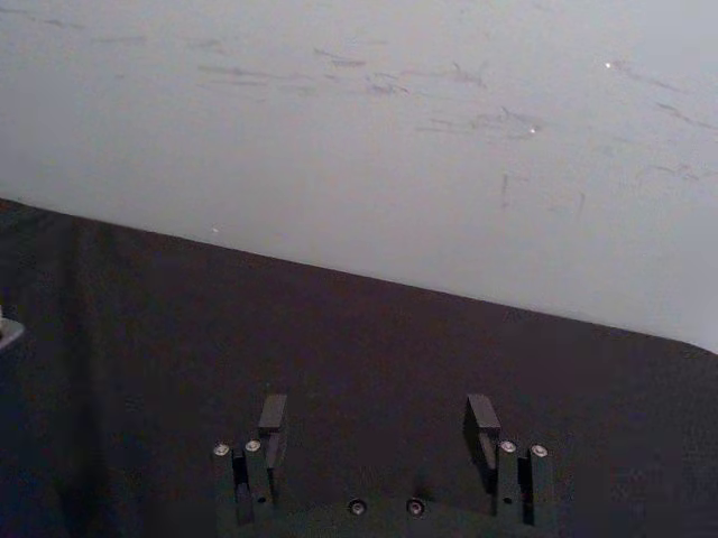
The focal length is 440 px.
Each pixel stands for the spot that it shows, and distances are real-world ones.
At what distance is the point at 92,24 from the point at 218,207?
0.578 feet

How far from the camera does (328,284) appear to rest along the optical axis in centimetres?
39.0

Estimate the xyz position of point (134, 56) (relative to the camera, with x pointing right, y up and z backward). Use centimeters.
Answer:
(-18.4, 17.7, -36.3)

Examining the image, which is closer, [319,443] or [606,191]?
[319,443]

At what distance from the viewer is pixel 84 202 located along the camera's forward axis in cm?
44.1

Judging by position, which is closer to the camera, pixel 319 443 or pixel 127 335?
pixel 319 443

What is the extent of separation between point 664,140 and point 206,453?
1.222 ft

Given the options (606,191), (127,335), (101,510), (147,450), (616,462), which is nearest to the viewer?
(101,510)

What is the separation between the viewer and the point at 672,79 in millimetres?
301

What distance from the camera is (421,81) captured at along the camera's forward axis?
1.088 feet

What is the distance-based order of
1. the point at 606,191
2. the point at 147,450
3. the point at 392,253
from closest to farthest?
the point at 147,450, the point at 606,191, the point at 392,253

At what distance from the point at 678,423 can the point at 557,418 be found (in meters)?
0.09

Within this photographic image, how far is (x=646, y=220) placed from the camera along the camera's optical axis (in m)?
0.35

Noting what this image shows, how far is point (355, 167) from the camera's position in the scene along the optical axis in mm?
373

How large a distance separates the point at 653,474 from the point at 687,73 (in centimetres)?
26.4

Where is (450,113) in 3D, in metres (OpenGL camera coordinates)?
(0.072, 0.120, -0.339)

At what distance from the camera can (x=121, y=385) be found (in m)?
0.27

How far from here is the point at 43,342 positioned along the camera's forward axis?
288 millimetres

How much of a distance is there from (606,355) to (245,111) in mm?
357

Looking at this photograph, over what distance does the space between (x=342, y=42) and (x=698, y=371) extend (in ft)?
1.25

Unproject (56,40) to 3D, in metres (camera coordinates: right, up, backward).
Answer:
(-0.253, 0.193, -0.369)

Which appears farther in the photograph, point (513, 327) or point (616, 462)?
point (513, 327)

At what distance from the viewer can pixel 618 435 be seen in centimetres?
28.5
